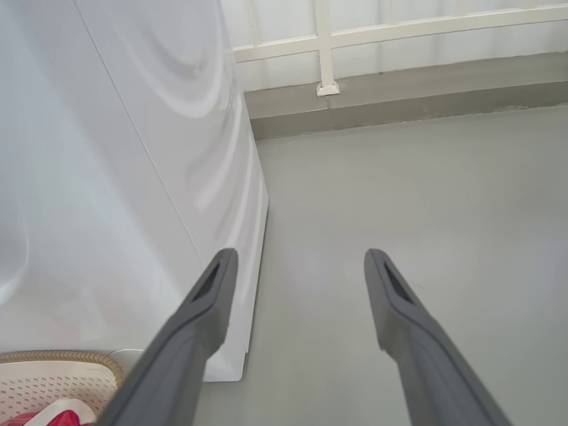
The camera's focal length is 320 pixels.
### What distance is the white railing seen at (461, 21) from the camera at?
100.3 centimeters.

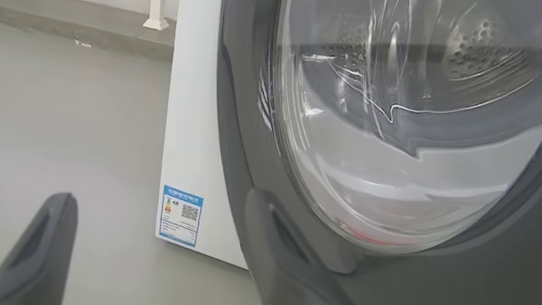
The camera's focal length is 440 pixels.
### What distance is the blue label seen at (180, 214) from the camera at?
72.4 centimeters.

